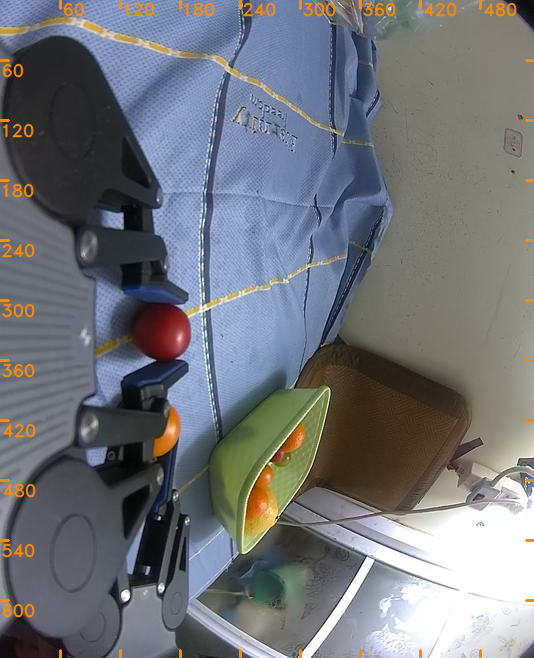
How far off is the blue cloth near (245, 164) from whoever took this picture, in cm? Around 17.8 centimeters
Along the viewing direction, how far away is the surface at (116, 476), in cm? Around 7.3 centimeters
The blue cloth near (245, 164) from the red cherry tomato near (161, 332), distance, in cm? Around 12.3 centimeters
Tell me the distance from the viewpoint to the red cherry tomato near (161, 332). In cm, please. Around 14.2 centimeters
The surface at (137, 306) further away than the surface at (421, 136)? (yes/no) No
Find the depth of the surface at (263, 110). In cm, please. Around 17.1 centimeters
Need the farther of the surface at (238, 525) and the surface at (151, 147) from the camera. The surface at (238, 525)
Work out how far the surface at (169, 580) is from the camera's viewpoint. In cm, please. Around 14.0 centimeters
